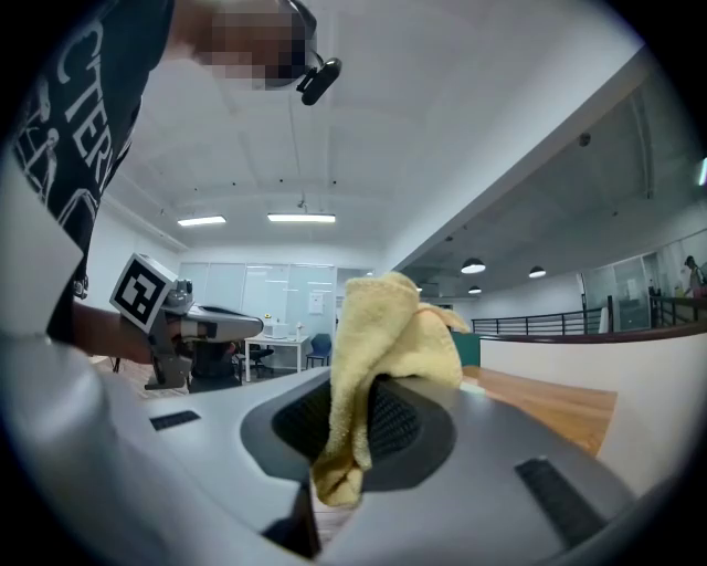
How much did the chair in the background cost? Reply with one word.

Unknown

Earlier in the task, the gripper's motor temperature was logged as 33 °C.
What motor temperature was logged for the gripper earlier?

The logged motor temperature was 33 °C.

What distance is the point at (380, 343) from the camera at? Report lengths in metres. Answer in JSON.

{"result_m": 0.09}

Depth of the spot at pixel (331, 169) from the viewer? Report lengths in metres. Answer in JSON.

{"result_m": 2.72}

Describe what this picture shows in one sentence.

A gripper holds a yellow cloth in a white-walled indoor space, with a person in a dark printed shirt on the left and a desk and chair in the background.

